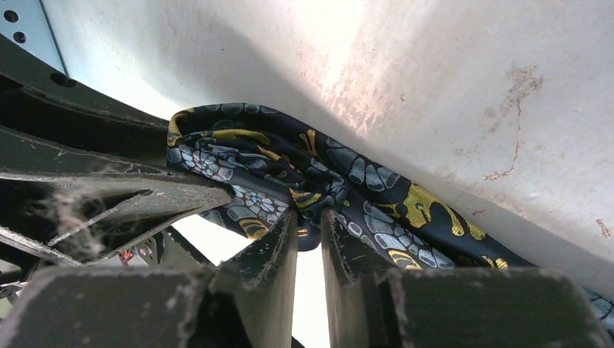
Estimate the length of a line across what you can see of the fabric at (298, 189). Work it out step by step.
True size ≈ 13.7 cm
Edges: (169, 132), (467, 265)
Size in the image = √((467 - 169)² + (265 - 132)²) = 326 px
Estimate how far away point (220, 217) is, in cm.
16.1
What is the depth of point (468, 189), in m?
0.123
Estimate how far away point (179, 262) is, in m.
0.345
